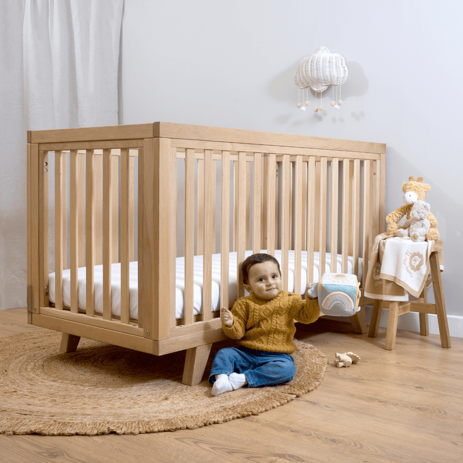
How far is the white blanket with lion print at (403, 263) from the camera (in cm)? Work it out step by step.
Edge pixels: (404, 238), (392, 301)
Real size ≈ 24.3 cm
Size in pixels = √((404 - 392)² + (301 - 238)²) = 64 px
Focal length ≈ 1290 px
Distance from the camera = focal length × real size / size in pixels = 1290 × 24.3 / 64 = 489.8 cm
